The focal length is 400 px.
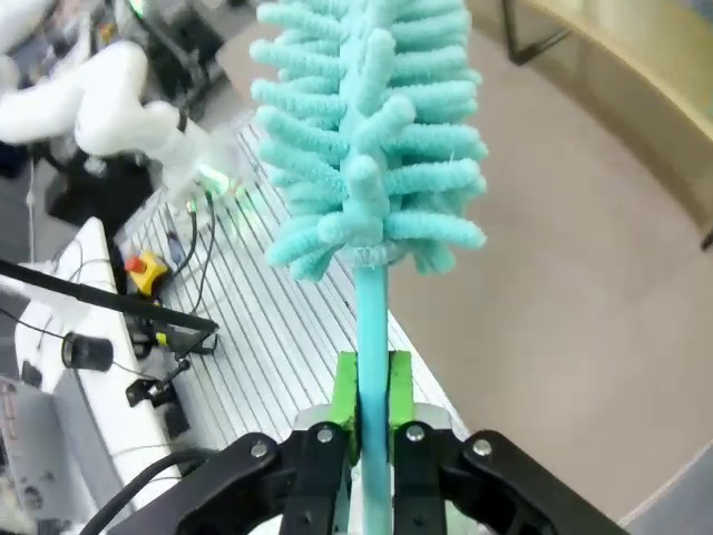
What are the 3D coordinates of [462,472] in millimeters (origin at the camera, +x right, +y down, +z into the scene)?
(26, 48, 88)

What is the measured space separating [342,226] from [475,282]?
423mm

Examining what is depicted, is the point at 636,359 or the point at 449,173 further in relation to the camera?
the point at 636,359

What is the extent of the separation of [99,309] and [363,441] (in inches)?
35.54

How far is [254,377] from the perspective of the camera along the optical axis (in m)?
0.727

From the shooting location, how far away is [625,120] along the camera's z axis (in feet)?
1.525

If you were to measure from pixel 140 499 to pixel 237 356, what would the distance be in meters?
0.371

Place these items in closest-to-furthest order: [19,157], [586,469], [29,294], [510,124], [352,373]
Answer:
[352,373], [586,469], [510,124], [29,294], [19,157]

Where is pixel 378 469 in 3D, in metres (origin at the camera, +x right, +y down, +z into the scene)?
(0.007, 0.065, 0.124)

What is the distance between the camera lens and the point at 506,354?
0.460 metres

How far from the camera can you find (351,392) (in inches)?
4.72

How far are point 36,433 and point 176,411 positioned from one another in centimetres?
37.6

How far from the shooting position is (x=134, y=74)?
59.9 cm

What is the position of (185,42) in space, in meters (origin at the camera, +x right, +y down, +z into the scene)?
(-1.079, -1.471, 2.084)

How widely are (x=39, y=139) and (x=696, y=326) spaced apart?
111.8cm

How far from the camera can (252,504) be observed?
0.089 m

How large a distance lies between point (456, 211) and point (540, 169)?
466mm

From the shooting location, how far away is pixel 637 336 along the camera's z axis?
402 mm

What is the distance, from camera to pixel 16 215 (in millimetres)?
2609

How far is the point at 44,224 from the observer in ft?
8.728

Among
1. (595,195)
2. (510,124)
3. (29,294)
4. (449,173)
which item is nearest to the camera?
(449,173)

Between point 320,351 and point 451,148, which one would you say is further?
point 320,351

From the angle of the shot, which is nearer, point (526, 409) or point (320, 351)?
point (526, 409)
